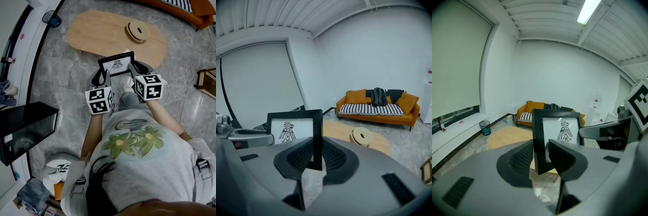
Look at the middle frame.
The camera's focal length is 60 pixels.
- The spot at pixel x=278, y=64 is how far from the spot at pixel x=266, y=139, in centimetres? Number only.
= 183.6
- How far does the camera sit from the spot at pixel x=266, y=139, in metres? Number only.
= 0.099
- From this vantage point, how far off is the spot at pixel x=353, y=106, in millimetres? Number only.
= 1420
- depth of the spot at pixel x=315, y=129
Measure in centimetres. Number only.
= 11.1
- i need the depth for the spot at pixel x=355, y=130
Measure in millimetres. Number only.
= 597
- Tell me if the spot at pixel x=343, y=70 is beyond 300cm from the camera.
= No.
